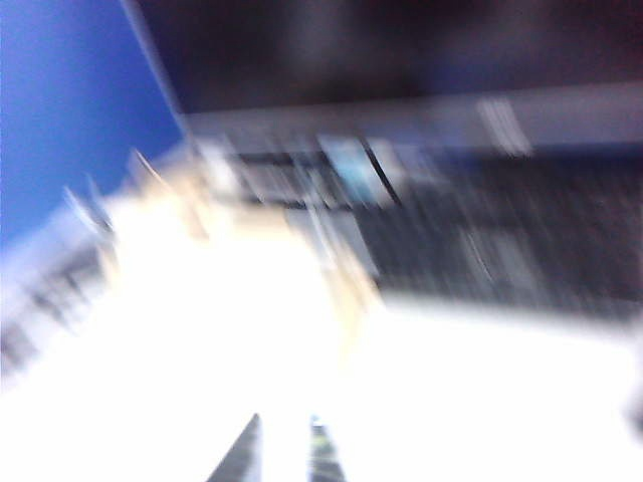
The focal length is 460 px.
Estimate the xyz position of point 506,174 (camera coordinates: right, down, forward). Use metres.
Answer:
(0.175, -0.064, 0.447)

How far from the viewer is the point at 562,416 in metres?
0.309

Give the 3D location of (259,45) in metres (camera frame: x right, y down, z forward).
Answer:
(-0.056, -0.160, 0.377)

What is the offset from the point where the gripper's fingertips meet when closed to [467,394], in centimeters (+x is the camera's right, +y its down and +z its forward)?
(11.2, 7.6, 24.0)

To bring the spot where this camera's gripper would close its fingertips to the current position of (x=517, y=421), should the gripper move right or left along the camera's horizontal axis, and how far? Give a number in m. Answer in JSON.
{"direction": "right", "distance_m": 0.139}

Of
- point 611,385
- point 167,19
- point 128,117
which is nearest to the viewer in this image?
point 611,385

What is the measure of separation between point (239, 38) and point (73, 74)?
0.346 m

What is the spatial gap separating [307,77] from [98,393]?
335 mm

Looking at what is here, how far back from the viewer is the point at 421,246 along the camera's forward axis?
1.387 feet

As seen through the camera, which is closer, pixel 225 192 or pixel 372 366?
pixel 372 366

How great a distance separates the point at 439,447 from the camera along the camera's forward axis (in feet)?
1.017

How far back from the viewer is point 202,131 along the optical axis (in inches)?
18.27

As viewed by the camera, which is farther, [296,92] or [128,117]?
[128,117]

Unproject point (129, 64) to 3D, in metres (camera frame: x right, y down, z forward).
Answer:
(-0.287, -0.254, 0.666)

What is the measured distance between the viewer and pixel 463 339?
374mm

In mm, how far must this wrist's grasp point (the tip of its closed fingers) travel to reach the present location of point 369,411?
265

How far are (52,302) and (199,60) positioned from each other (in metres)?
0.335

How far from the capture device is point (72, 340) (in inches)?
18.85

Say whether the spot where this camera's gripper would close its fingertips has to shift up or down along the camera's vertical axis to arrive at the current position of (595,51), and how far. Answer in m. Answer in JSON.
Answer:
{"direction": "up", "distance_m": 0.163}

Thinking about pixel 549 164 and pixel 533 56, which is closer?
pixel 533 56

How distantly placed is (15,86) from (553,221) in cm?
60.7

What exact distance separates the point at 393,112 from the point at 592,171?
18.7 cm

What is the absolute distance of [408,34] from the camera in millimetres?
337

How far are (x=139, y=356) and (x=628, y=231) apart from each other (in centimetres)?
44.1

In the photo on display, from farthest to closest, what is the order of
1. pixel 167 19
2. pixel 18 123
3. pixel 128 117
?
pixel 128 117
pixel 18 123
pixel 167 19

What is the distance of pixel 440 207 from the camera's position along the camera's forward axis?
44.2 centimetres

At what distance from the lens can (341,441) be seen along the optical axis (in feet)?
1.075
